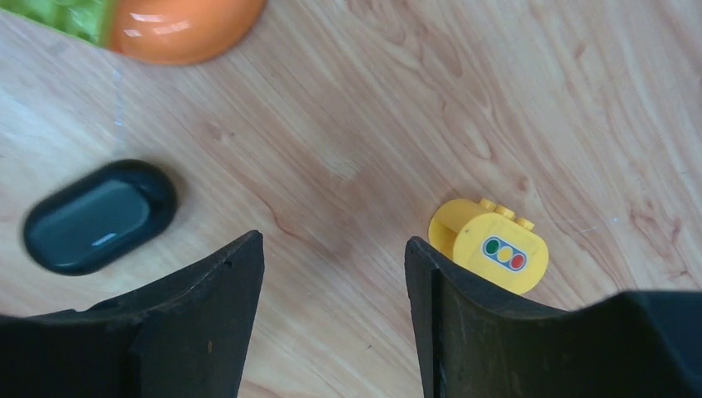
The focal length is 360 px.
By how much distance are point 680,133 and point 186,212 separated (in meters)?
0.317

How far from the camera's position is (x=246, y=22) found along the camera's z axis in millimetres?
159

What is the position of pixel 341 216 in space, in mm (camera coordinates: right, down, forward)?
(-3, 11, 200)

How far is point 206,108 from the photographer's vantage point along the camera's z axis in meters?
0.172

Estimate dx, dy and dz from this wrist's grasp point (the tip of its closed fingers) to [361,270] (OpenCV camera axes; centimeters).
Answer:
(1.4, 2.6, 6.2)

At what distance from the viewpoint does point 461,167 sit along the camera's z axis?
209mm

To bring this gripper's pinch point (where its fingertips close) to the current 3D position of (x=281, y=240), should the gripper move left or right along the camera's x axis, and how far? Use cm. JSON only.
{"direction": "left", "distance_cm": 3.0}

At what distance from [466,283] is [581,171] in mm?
188

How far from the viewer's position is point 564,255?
24.2cm

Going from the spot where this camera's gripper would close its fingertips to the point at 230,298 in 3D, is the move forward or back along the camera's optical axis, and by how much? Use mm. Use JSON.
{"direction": "back", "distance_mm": 43}

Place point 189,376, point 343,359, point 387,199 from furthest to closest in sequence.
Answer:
point 343,359 → point 387,199 → point 189,376

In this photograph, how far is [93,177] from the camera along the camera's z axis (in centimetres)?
15.3

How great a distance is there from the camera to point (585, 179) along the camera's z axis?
23.0 centimetres

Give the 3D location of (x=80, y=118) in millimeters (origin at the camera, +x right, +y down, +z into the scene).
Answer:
(-122, -36, 161)

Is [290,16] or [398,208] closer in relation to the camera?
[290,16]

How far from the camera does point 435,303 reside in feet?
0.309

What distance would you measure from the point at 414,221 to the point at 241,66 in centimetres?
12.6

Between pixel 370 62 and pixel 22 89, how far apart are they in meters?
0.158

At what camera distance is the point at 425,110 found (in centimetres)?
19.5

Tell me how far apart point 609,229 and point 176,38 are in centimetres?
28.7

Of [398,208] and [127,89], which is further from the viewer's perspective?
[398,208]

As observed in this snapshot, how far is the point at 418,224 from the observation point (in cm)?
21.2

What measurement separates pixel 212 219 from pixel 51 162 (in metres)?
0.075

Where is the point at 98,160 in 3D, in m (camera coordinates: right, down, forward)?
(-0.118, -0.017, 0.167)

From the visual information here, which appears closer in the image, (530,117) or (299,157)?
(299,157)

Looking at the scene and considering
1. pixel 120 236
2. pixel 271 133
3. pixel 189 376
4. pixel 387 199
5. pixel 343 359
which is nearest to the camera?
pixel 189 376

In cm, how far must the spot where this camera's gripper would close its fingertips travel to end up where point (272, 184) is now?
5.6
